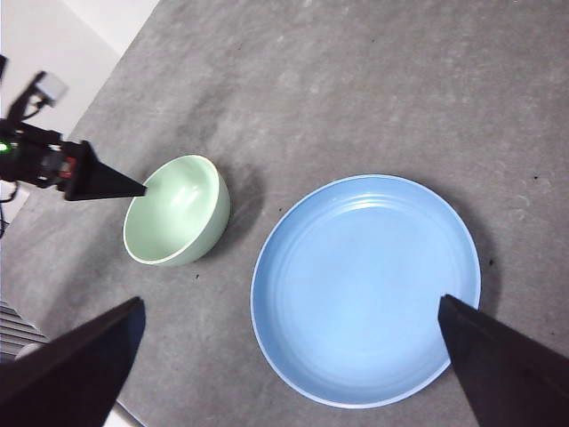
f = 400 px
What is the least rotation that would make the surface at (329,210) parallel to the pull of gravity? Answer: 49°
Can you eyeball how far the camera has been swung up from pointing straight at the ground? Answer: 41°
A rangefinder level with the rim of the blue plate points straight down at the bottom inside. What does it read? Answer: 1.0 inches
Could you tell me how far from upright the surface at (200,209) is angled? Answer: 86°
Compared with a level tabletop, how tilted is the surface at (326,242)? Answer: 27°
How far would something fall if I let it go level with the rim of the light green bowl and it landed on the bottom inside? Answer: 2.1 inches
